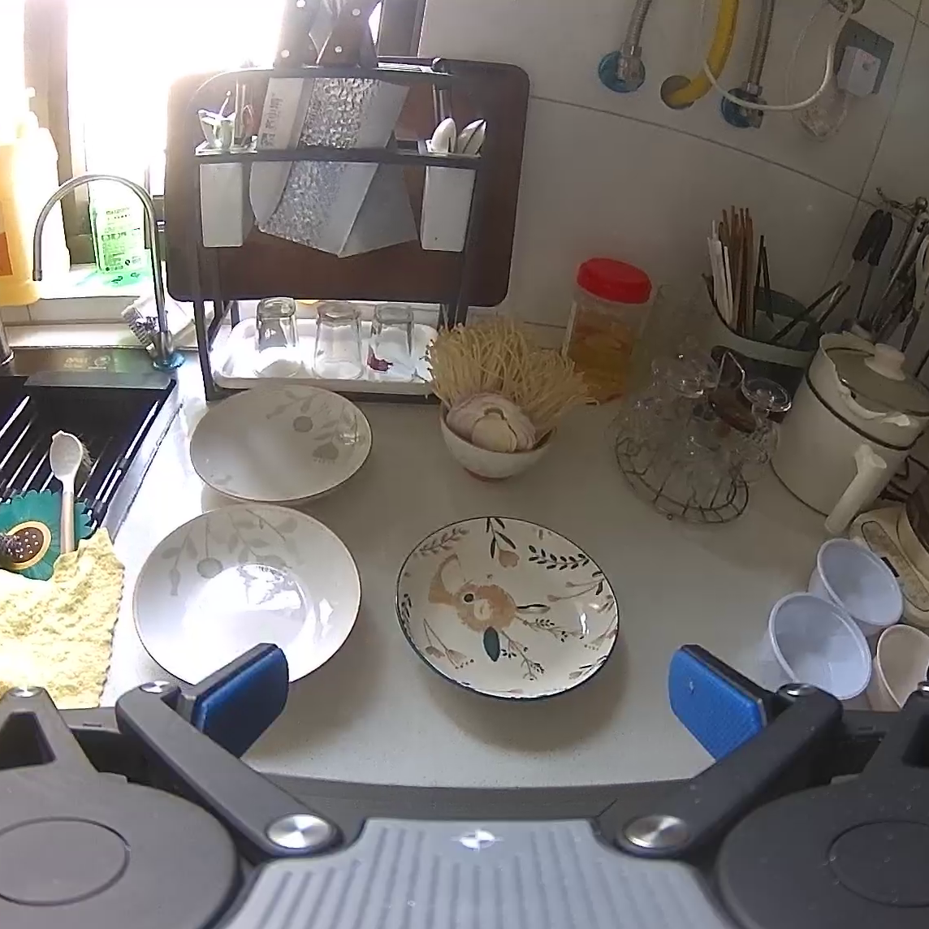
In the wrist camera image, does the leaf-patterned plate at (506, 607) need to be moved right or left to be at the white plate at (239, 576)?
Left
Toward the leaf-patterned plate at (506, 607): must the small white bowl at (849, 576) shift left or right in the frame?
Left
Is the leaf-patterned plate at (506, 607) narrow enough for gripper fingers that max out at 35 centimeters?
Yes
